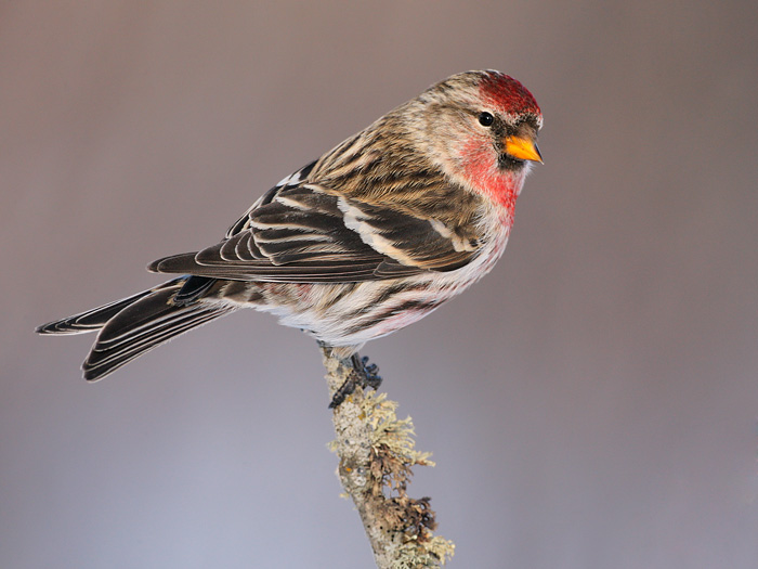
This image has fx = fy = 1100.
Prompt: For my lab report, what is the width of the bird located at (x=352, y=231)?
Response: About 1.6 inches

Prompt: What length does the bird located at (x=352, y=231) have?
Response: About 4.4 inches

